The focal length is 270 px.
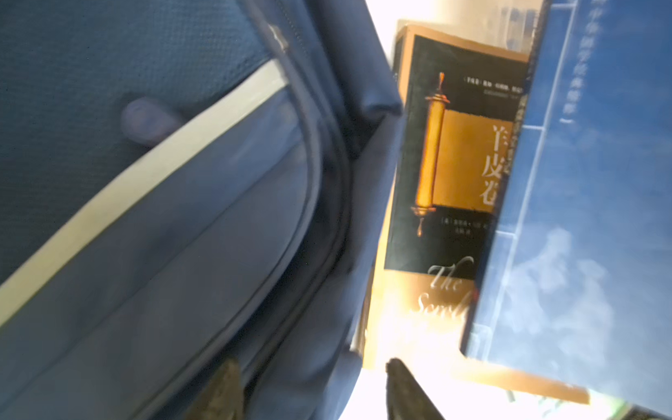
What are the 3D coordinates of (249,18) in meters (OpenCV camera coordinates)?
(-0.033, -0.068, 0.104)

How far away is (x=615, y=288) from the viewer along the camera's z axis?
0.452 ft

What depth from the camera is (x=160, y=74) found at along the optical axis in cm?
9.5

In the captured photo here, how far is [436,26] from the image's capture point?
19.3cm

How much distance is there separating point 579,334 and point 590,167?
76 mm

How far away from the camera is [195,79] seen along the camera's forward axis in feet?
0.327

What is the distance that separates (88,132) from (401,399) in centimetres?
13.1

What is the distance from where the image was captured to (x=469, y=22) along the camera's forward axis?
20.1cm

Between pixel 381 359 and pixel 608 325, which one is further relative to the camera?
pixel 381 359

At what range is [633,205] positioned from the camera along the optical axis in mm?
134

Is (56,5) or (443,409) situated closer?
(56,5)

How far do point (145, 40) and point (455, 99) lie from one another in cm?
18.0

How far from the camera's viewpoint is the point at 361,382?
0.625 feet

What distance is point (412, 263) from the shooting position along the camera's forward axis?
0.193m

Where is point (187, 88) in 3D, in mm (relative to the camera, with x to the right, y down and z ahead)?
(-56, -42, 99)

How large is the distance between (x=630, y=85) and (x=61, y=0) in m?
0.219

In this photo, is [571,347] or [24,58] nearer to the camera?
[24,58]

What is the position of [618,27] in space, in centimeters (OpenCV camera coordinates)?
(11.8, -7.2, 12.7)

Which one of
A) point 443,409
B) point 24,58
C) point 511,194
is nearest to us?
point 24,58

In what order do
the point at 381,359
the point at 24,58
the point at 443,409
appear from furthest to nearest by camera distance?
the point at 443,409
the point at 381,359
the point at 24,58

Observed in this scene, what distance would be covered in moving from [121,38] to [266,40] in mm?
50

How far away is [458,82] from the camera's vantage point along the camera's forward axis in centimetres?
19.6

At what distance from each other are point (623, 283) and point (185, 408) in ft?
0.695
